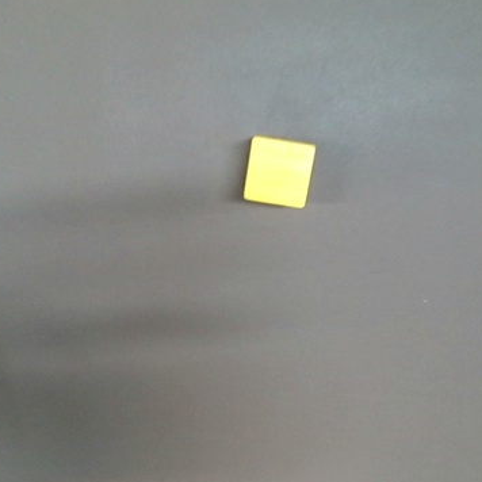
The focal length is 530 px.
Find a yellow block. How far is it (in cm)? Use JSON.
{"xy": [280, 163], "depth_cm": 41.4}
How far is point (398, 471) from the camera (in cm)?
55.3
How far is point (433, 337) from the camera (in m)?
0.50
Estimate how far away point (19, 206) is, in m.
0.46
